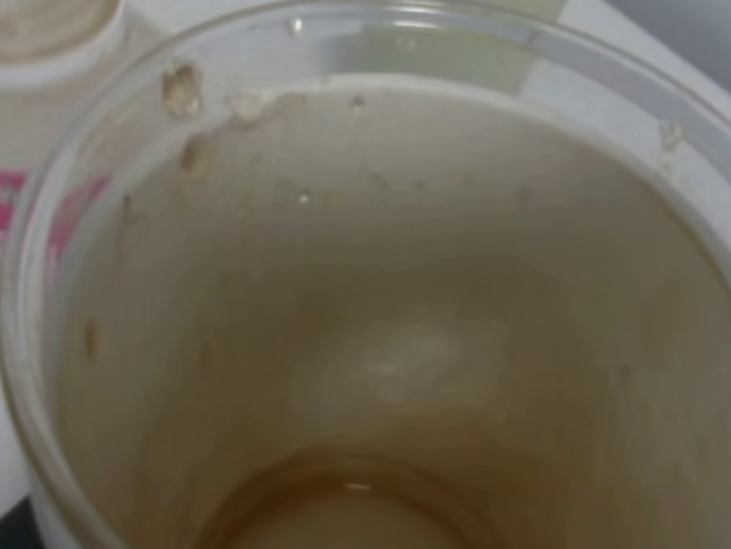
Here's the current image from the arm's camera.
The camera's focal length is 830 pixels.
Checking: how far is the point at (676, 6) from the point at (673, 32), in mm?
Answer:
16 millimeters
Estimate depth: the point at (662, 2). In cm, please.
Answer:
52.7 centimeters
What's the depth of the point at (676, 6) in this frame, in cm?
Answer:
52.2 centimeters
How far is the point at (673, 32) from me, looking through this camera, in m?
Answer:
0.531 meters
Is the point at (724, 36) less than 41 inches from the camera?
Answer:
Yes
